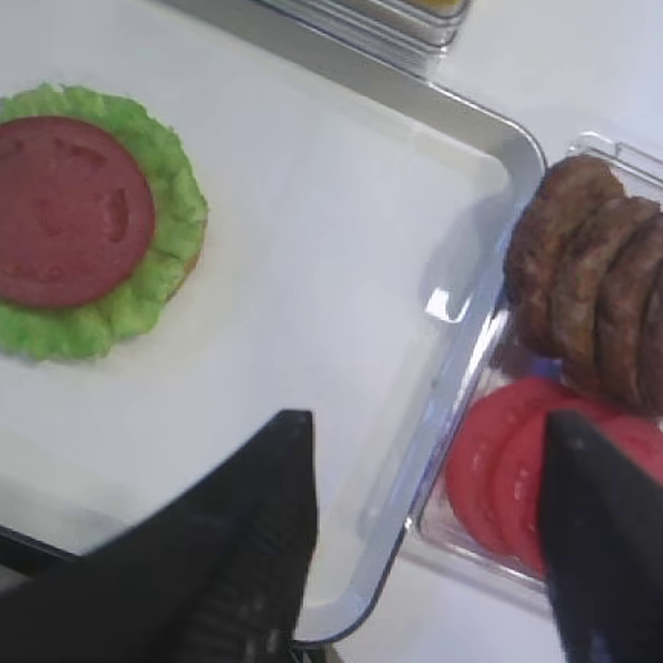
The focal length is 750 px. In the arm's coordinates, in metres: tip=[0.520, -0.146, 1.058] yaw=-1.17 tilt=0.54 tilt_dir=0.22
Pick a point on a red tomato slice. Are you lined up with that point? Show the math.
Red tomato slice: pixel (492, 420)
Where the gripper would land: (375, 439)
Gap right in the picture ≈ 0.047 m
Gap up in the picture ≈ 0.008 m
Picture right, in the arm's axes = (cos(yaw), sin(yaw)) = (cos(-1.17), sin(-1.17)) = (0.390, -0.921)
Picture up, in the arm's axes = (-sin(yaw), cos(yaw)) = (0.921, 0.390)
Move = gap right * picture right + gap up * picture up = 0.047 * (0.390, -0.921) + 0.008 * (0.921, 0.390) = (0.026, -0.040) m
New position = tip + move = (0.520, -0.146) + (0.026, -0.040) = (0.546, -0.186) m
Length of the move = sqrt(0.026^2 + (-0.040)^2) = 0.048 m
Lined up (within 0.02 m)? 0.048 >= 0.02, so no
